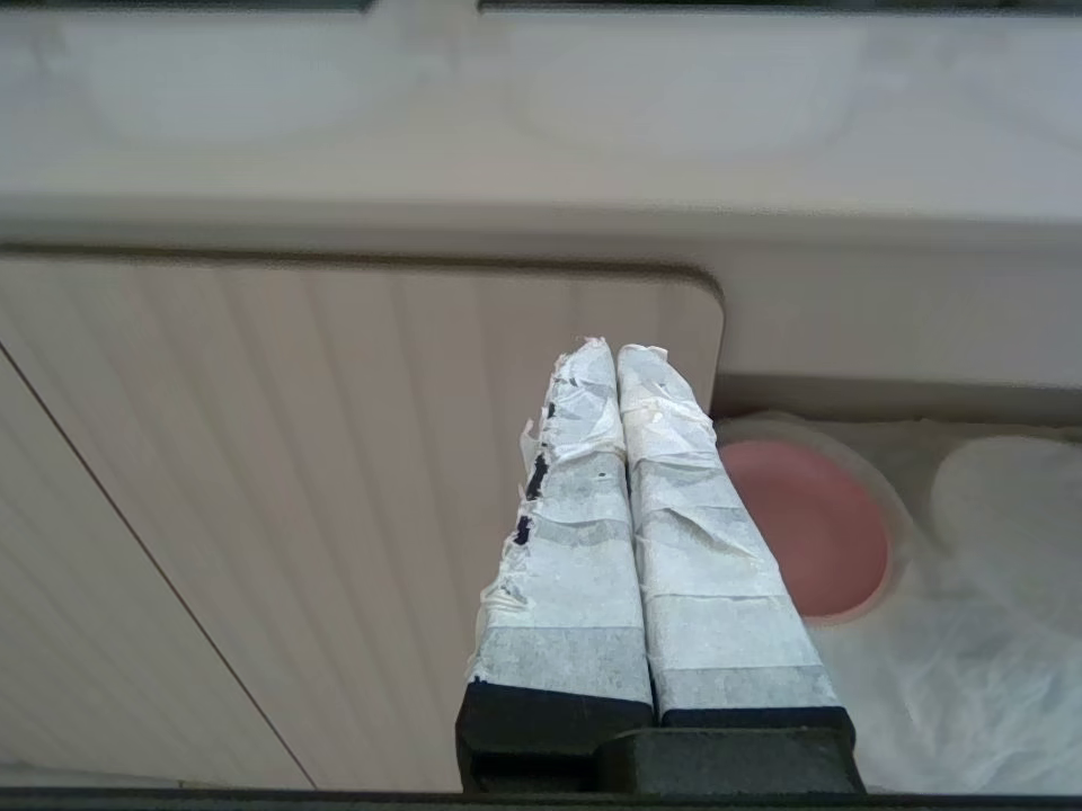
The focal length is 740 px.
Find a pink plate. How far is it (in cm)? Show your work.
Pixel: (815, 510)
Endpoints: (778, 441), (864, 609)
Size in pixels = sqrt((864 - 778)**2 + (609 - 441)**2) = 189 px
Actual size ~ 18.8 cm
Distance = focal length * actual size / size in pixels = 740 * 18.8 / 189 = 73.6 cm
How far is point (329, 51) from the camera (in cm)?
47.0
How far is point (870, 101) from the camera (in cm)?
40.2
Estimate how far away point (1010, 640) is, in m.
0.64
